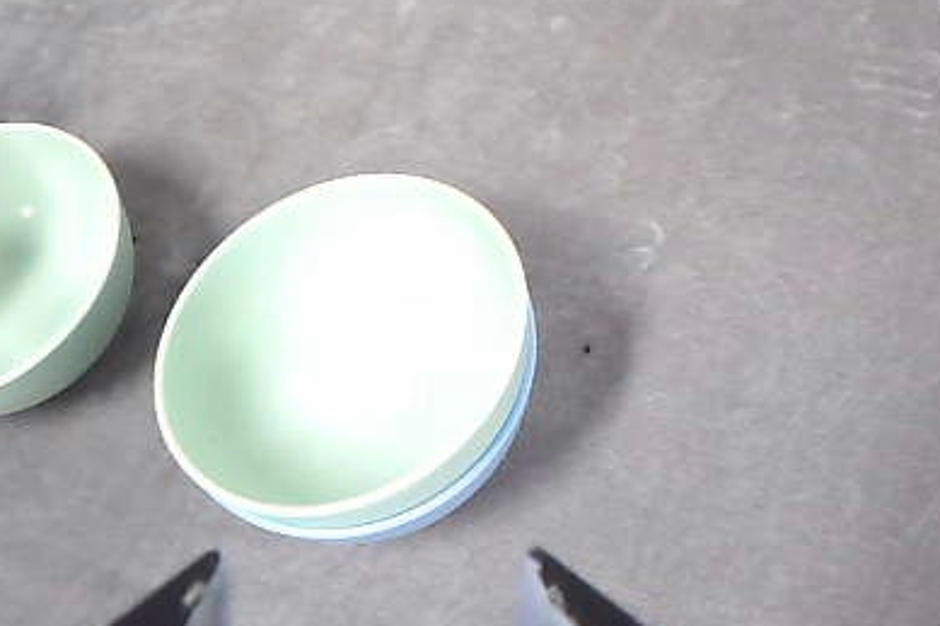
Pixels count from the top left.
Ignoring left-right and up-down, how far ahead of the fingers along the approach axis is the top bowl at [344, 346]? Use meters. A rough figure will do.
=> 0.29m
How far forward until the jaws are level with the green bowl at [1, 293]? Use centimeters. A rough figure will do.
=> 37cm
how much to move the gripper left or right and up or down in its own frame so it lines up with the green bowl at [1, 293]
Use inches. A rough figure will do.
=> left: 7in and down: 3in
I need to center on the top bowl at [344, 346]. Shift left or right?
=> left
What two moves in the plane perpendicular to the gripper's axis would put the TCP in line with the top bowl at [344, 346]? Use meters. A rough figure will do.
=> left: 0.01m and down: 0.08m
